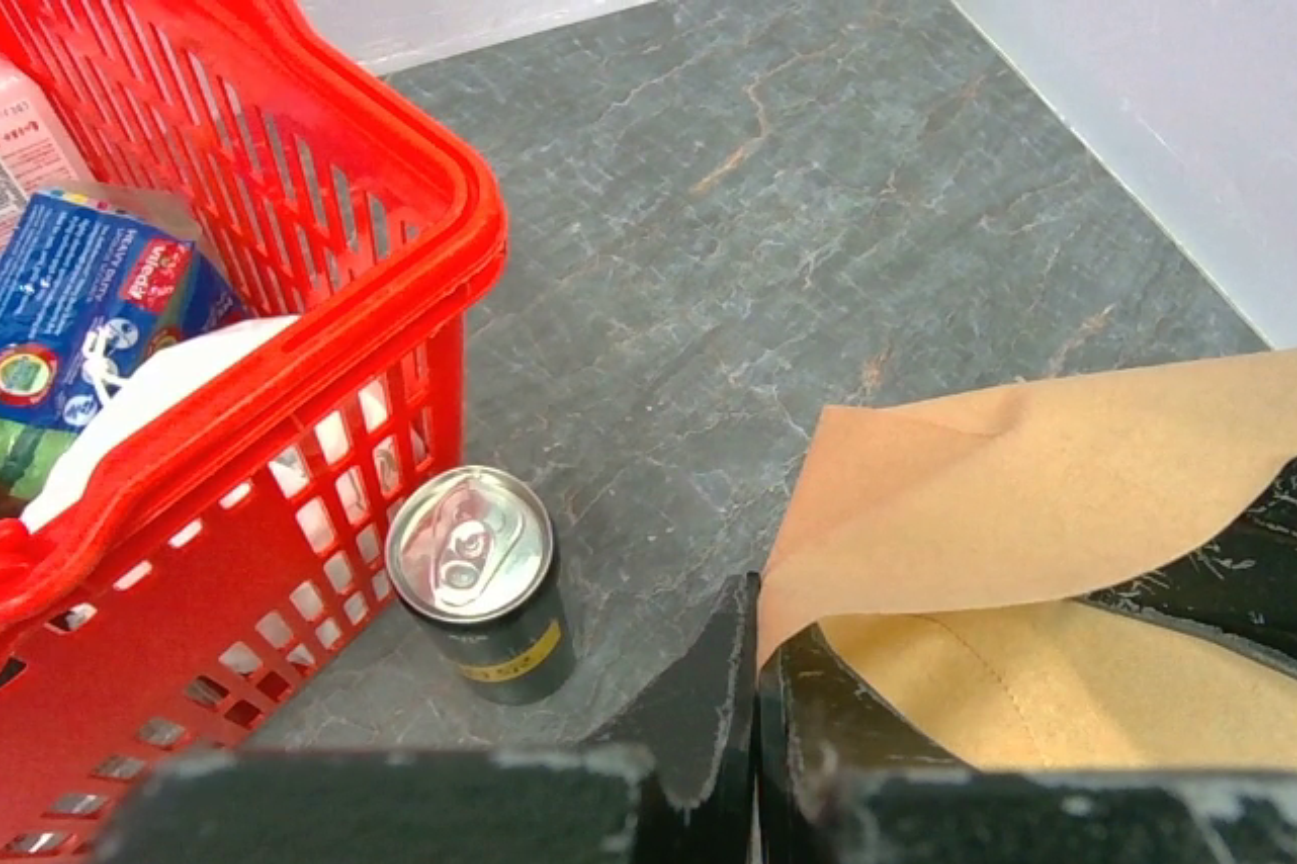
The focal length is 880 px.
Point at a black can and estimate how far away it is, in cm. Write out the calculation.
Location: (482, 581)
Edge pixels: (402, 600), (558, 574)
Size in pixels = sqrt((558 - 402)^2 + (600 - 574)^2) = 158 px
Real size: about 4.9 cm
Depth = focal length * real size / size in pixels = 880 * 4.9 / 158 = 27.3 cm
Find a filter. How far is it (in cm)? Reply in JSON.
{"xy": [1034, 496], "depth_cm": 12.1}
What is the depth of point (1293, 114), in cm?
56.6
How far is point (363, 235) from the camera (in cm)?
28.6
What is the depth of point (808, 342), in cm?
52.6
